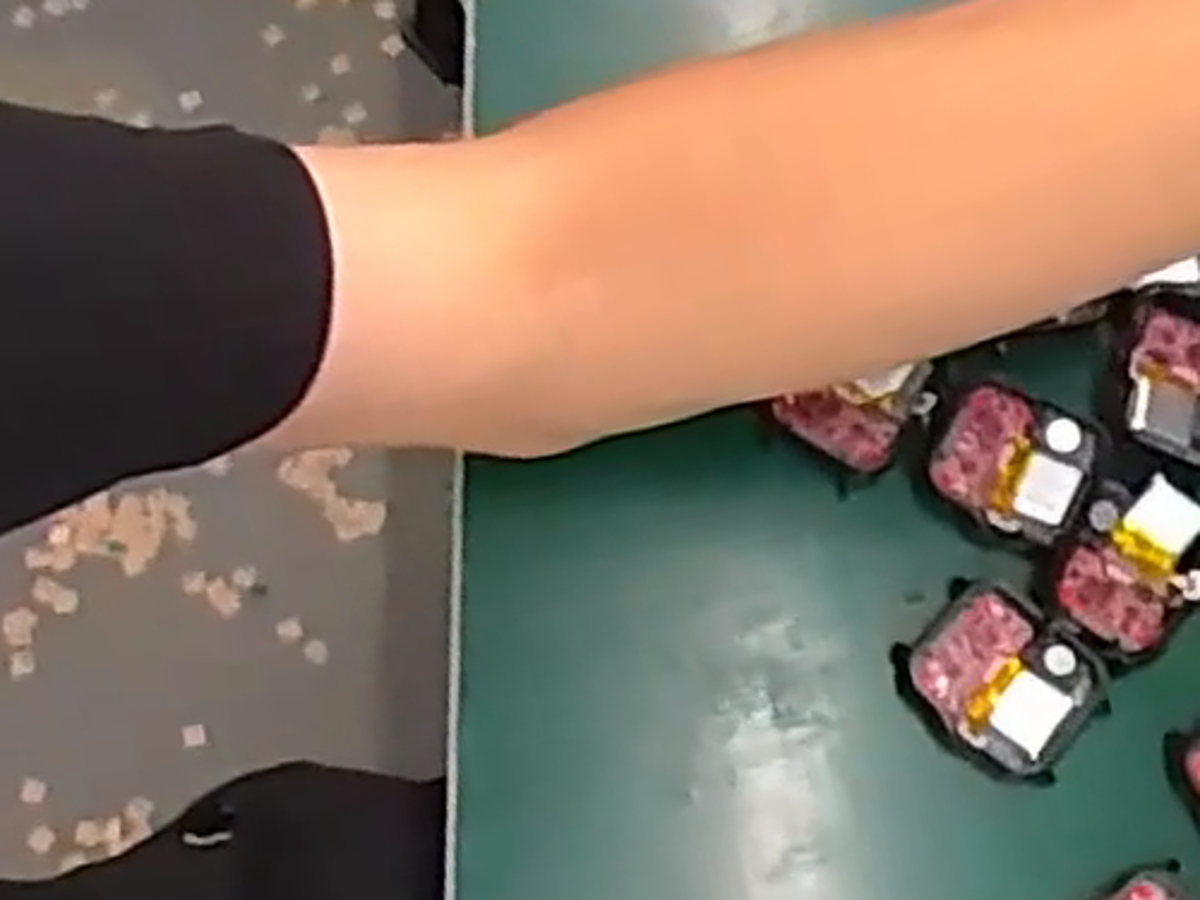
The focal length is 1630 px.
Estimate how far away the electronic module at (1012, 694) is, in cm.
39.8
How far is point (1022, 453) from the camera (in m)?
0.41
